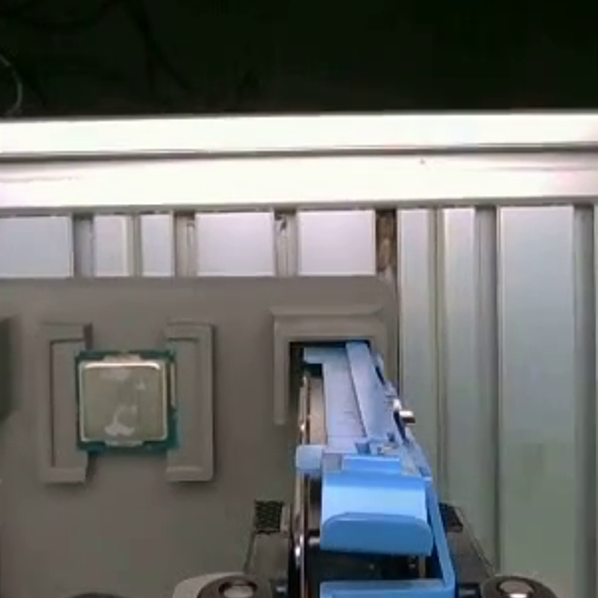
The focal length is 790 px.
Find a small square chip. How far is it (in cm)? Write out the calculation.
Position in the image: (124, 388)
Opposite edges: (126, 352), (126, 449)
Size in pixels = 449 - 352 = 97 px
Physical size: about 3.6 cm
Distance = focal length * physical size / size in pixels = 790 * 3.6 / 97 = 29.3 cm
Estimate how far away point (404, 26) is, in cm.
114.2
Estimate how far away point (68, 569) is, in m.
0.30
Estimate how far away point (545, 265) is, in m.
0.32
